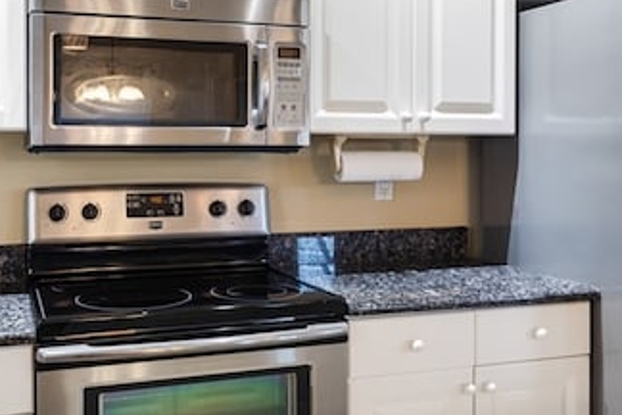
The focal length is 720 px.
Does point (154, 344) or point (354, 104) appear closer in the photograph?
point (154, 344)

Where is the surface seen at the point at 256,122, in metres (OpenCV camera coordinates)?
(-0.16, -0.25, 2.12)

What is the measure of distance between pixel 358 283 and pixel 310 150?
1.75ft

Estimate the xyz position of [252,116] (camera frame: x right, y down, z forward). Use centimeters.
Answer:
(-17, -27, 211)

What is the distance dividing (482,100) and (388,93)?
13.4 inches

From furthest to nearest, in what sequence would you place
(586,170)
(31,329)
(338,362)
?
1. (586,170)
2. (338,362)
3. (31,329)

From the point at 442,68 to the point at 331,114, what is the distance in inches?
16.4

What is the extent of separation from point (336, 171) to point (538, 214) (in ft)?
2.18

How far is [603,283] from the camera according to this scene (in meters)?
2.19

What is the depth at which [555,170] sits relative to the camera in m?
2.37

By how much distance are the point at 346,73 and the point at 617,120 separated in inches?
30.4

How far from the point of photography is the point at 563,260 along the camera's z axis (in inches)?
92.1

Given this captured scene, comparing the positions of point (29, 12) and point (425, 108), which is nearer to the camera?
point (29, 12)

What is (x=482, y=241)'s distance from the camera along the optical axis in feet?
9.07

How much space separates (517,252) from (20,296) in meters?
1.63

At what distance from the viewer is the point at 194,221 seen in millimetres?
2289

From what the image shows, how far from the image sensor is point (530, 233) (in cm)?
248

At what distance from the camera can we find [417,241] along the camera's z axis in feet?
8.95

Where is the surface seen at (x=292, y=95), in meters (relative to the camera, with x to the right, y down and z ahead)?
(-0.06, -0.33, 2.15)

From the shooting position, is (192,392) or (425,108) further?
(425,108)

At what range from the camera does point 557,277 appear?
2.36 meters

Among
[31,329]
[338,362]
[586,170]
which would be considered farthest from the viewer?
[586,170]

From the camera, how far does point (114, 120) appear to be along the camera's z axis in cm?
197
